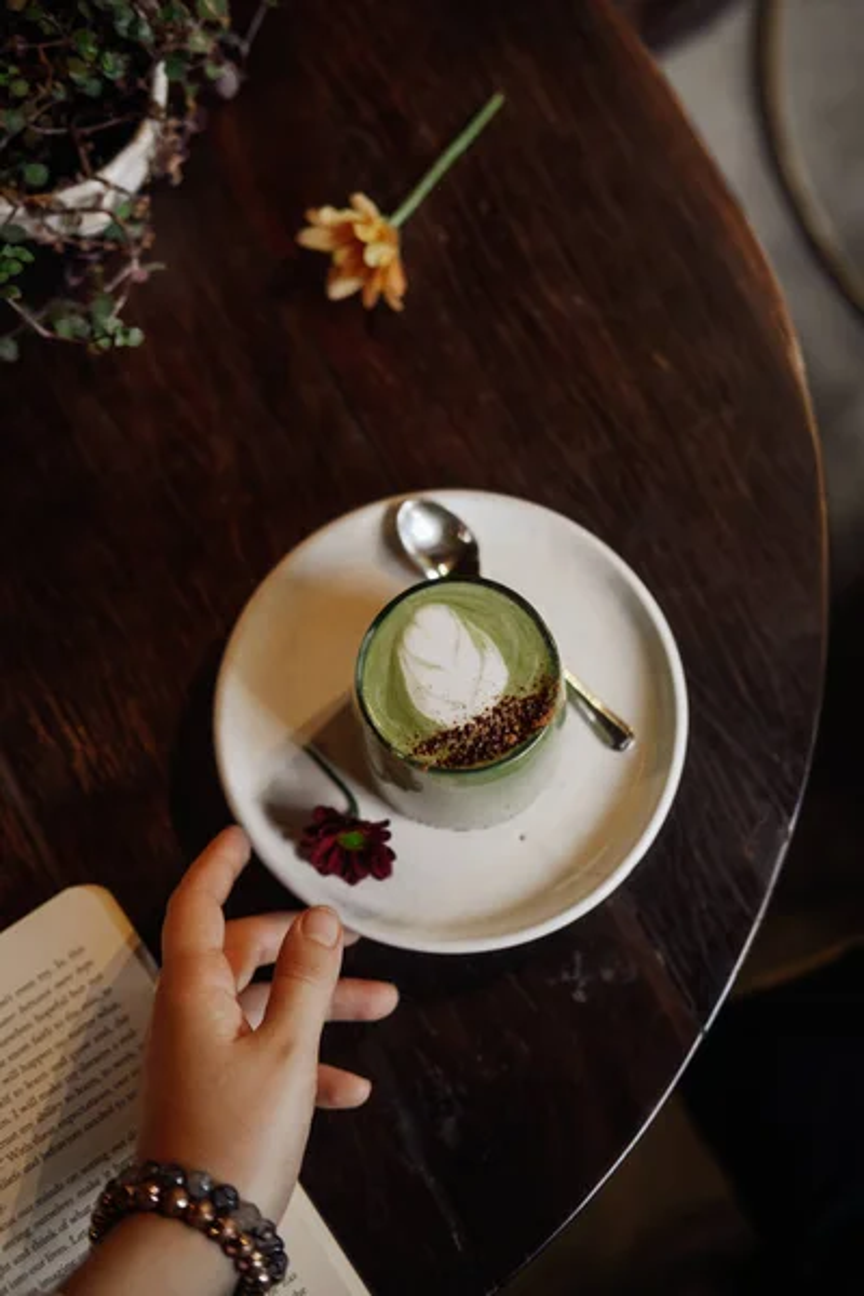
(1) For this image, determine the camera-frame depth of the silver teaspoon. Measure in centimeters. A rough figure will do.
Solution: about 70 cm
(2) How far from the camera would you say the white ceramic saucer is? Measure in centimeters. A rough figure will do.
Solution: about 67 cm
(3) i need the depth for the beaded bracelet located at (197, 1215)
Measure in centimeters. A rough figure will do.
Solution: about 59 cm
